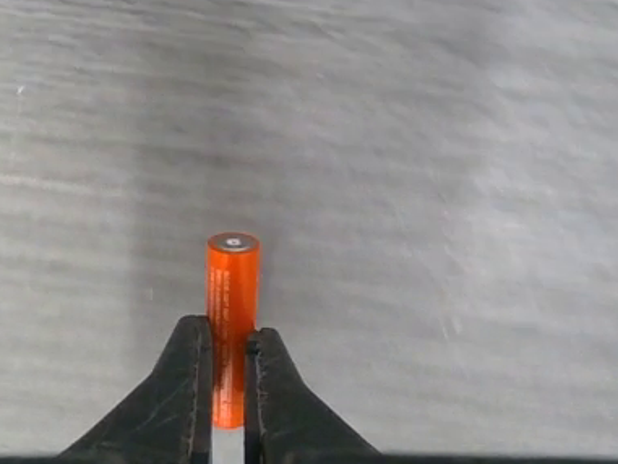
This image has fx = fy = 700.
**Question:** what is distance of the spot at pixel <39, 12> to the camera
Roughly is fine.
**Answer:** 15 cm.

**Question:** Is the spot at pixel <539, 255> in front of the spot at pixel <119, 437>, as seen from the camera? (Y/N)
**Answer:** N.

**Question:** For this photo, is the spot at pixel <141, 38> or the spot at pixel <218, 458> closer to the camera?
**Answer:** The spot at pixel <218, 458>.

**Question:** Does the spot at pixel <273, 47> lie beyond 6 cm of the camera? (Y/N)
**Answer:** Y.

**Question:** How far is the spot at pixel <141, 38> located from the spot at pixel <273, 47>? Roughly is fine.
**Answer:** 3 cm.

